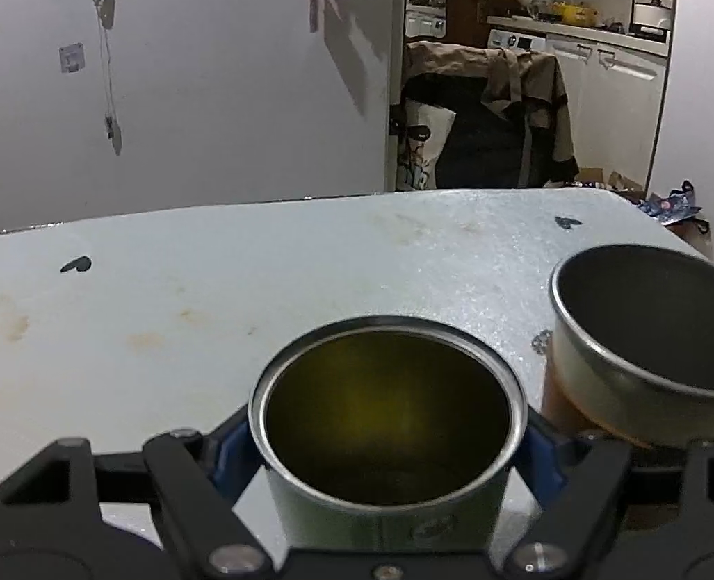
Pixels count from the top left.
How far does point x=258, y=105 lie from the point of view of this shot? 97.9 cm.
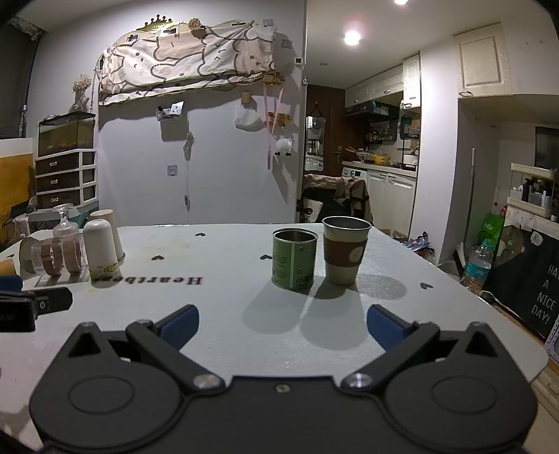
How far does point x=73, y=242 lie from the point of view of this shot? 37.3 cm.
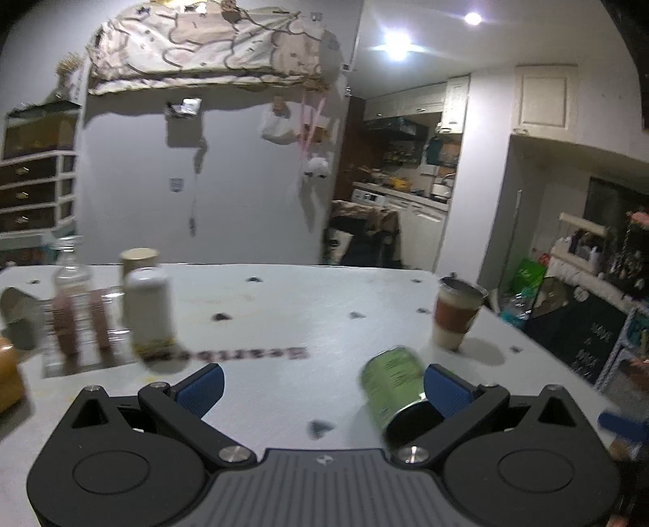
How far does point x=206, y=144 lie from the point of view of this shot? 102.6 cm.
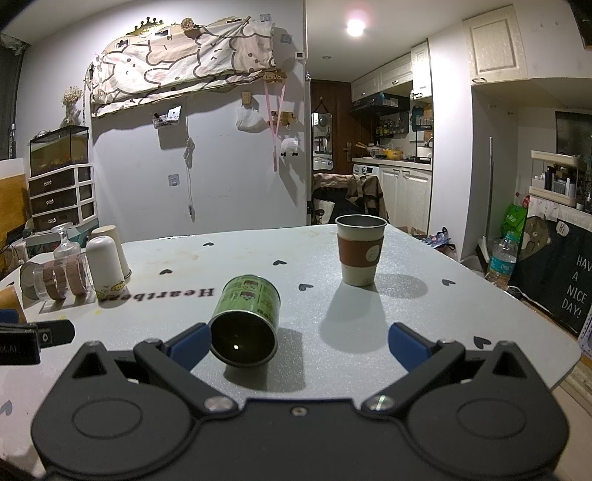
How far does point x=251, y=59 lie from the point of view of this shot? 102.7 cm.
